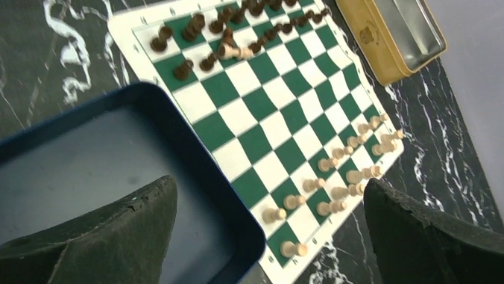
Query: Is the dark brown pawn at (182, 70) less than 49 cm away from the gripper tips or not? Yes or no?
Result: yes
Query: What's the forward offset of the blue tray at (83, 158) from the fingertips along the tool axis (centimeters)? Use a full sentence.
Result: The forward distance from the fingertips along the tool axis to the blue tray at (83, 158) is 8.2 cm.
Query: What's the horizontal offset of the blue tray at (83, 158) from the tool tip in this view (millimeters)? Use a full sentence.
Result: Centering the tool tip on the blue tray at (83, 158) calls for a sideways translation of 159 mm to the left.
